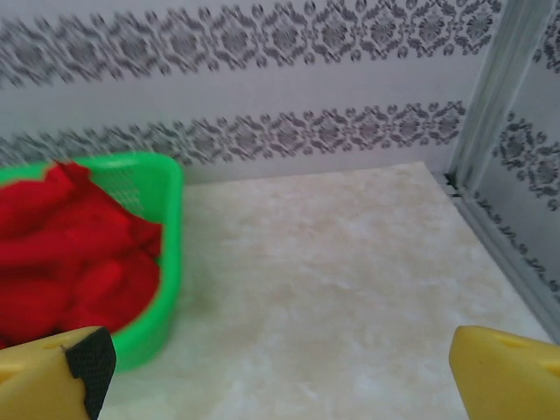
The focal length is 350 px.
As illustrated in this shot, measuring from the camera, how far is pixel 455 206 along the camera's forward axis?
469mm

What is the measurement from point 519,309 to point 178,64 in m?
0.468

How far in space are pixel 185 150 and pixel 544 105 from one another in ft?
1.501

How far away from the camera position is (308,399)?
0.295 meters

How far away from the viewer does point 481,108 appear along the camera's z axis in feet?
1.563

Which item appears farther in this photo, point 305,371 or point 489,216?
point 489,216

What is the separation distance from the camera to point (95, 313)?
0.318 m

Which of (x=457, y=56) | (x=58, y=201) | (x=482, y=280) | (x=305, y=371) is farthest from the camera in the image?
(x=457, y=56)

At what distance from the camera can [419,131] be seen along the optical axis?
1.671ft

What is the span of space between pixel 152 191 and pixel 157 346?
192 millimetres

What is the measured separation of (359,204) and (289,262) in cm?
14.3

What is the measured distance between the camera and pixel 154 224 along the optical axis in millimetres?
418

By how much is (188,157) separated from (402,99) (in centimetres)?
31.3

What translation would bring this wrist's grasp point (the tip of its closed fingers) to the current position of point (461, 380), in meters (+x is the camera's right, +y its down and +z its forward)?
(0.047, 0.009, -0.003)

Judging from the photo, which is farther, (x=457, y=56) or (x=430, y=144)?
(x=430, y=144)

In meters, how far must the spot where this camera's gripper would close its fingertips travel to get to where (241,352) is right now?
0.257

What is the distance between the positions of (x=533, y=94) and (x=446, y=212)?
17.3 centimetres

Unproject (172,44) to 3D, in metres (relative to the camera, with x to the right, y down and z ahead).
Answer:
(-0.126, -0.199, 0.401)

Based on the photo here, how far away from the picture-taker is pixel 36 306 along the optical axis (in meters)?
0.307

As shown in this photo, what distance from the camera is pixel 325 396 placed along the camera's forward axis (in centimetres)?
29.6

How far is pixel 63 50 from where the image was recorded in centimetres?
39.4

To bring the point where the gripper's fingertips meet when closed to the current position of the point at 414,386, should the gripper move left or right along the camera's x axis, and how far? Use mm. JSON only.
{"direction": "right", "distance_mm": 117}

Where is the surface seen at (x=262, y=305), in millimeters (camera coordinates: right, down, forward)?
(-18, 98, 366)

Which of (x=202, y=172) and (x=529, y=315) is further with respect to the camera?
(x=202, y=172)

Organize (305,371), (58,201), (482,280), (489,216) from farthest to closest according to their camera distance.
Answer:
1. (489,216)
2. (482,280)
3. (58,201)
4. (305,371)

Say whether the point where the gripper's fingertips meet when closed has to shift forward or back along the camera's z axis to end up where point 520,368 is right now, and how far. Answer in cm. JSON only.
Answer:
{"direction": "back", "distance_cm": 2.5}

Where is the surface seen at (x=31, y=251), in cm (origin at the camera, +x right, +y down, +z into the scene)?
(-22.9, 3.5, 31.3)
